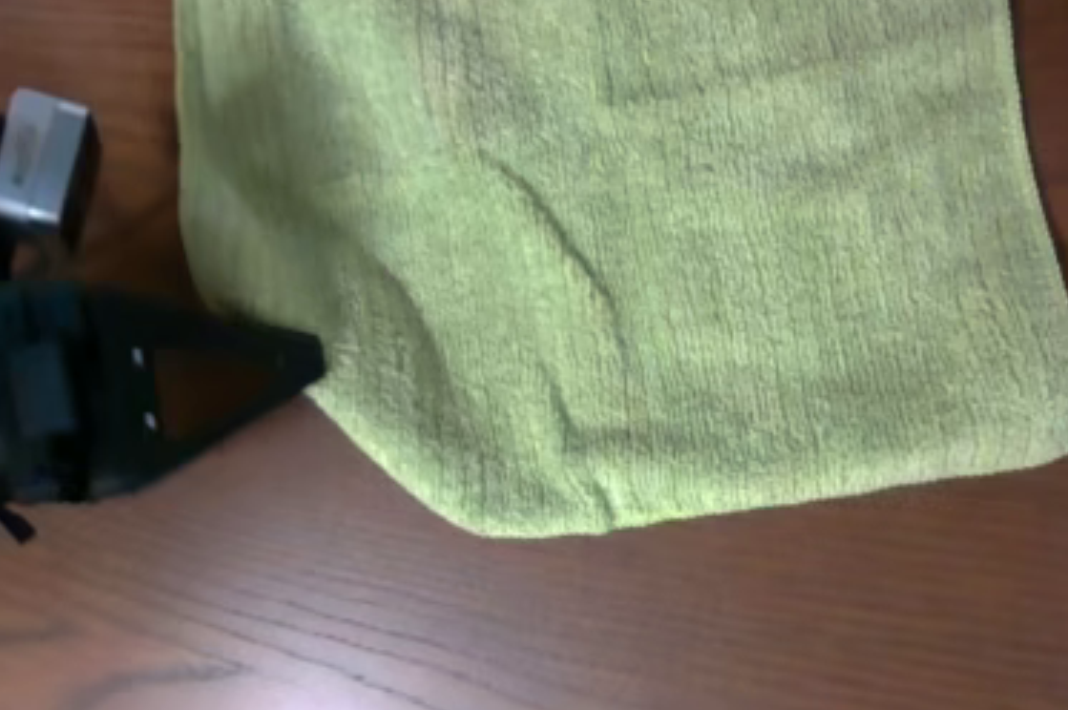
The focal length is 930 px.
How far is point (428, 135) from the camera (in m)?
0.356
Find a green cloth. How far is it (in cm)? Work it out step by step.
Pixel: (625, 190)
Edges: (187, 247), (1052, 247)
Apparent size = 1052 - 187 = 865 px
Actual size ≈ 31.0 cm
Depth = focal length · actual size / apparent size = 930 · 31.0 / 865 = 33.3 cm
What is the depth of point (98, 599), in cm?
40.3
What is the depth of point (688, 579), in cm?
32.3
